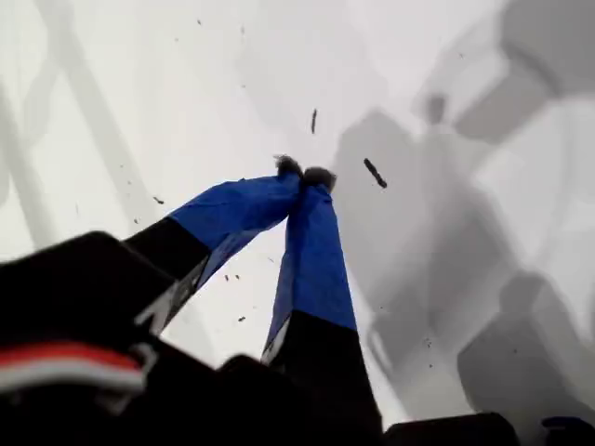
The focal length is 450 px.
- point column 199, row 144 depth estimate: 282 millimeters
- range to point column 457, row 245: 182 millimeters
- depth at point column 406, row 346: 208 millimeters
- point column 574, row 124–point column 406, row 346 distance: 113 millimeters
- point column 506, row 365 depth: 180 millimeters
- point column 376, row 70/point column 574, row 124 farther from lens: point column 376, row 70
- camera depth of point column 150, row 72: 303 millimeters
